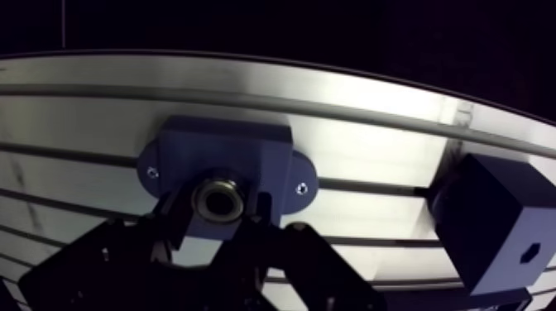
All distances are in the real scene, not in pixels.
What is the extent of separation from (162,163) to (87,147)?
72 mm

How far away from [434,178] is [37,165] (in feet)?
1.013

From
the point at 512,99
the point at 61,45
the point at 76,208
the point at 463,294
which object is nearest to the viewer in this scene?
the point at 61,45

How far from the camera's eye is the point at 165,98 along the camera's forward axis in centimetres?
18.8

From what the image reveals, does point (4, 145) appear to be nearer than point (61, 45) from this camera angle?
No

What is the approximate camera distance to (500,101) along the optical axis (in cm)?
18.8

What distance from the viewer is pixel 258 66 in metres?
0.175

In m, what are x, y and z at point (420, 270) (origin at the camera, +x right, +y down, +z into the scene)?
(0.134, 0.098, 0.257)

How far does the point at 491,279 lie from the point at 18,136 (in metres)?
0.365

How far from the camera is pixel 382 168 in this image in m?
0.206

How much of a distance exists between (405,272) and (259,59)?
0.218m

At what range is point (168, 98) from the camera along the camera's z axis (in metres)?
0.188

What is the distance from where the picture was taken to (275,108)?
19.2cm

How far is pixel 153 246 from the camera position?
0.358ft

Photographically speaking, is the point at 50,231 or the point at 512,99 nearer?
the point at 512,99

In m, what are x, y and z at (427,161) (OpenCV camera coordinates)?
(0.107, -0.002, 0.204)

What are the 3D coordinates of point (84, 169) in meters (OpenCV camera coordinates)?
(-0.141, 0.004, 0.206)

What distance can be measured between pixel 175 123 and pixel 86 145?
0.080 meters

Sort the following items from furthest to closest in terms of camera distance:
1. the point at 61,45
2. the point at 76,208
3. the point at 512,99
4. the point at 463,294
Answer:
the point at 463,294
the point at 76,208
the point at 512,99
the point at 61,45

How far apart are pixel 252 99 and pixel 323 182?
76 mm

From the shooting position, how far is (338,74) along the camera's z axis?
0.177 meters

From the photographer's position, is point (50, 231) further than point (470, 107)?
Yes

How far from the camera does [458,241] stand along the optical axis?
19.6cm
